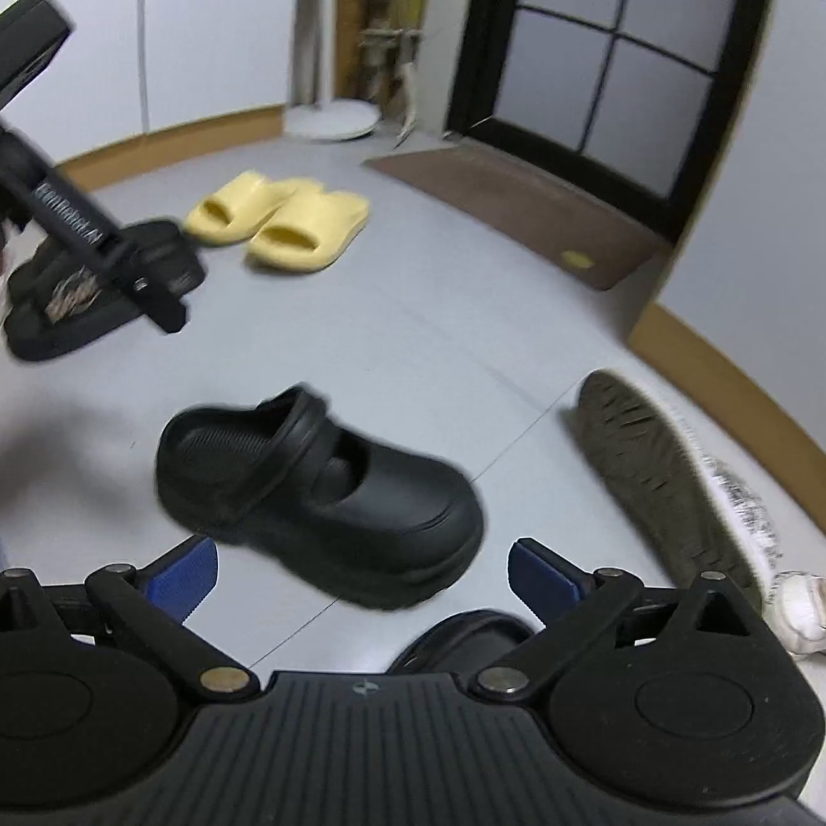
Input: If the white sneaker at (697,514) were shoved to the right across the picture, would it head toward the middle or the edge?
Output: the edge
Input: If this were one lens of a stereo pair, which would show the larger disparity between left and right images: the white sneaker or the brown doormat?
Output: the white sneaker
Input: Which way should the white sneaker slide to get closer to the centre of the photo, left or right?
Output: left
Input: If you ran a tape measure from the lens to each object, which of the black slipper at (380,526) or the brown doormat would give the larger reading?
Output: the brown doormat
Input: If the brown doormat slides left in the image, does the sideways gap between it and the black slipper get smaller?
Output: yes
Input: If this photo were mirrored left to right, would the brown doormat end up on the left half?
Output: yes
